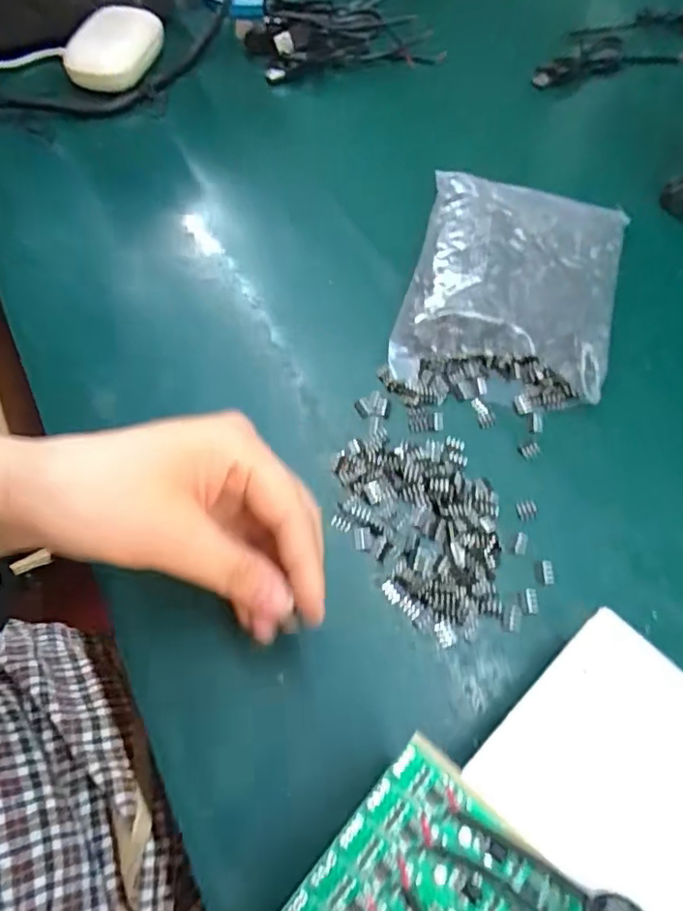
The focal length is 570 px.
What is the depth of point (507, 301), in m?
0.316
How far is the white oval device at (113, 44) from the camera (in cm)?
43.6
